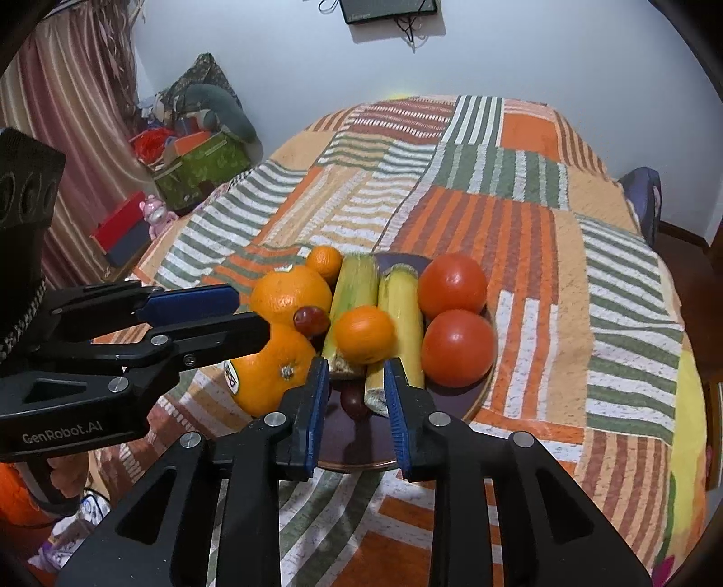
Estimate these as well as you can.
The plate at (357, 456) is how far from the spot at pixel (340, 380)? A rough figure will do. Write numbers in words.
Six centimetres.

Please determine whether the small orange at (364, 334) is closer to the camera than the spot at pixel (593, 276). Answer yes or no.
Yes.

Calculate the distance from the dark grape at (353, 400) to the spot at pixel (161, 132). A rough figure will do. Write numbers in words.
One hundred eighty-four centimetres.

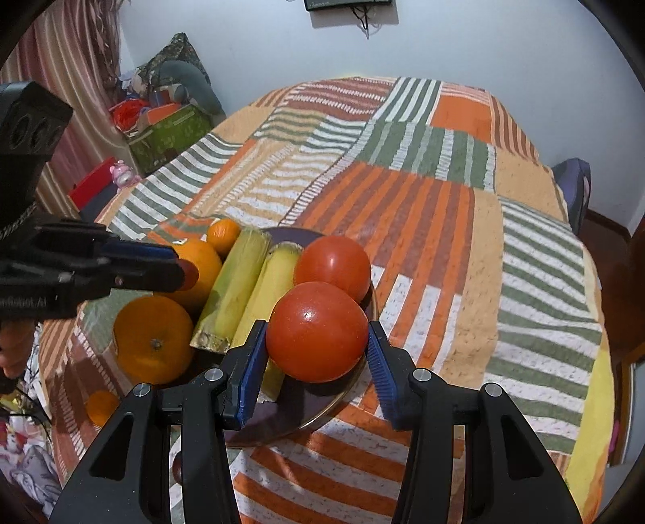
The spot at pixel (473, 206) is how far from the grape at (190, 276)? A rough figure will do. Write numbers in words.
Twenty-seven centimetres.

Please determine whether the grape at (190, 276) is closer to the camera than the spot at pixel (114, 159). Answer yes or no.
Yes.

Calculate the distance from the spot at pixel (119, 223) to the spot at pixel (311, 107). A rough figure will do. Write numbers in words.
Forty-one centimetres.

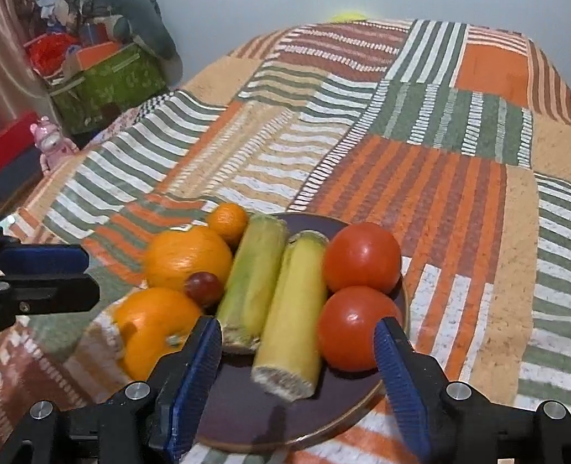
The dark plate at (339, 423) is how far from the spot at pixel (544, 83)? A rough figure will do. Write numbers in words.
Fifty-seven centimetres.

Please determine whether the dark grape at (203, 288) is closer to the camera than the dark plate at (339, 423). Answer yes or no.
No.

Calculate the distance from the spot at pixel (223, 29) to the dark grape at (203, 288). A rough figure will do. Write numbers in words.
One hundred fifty centimetres.

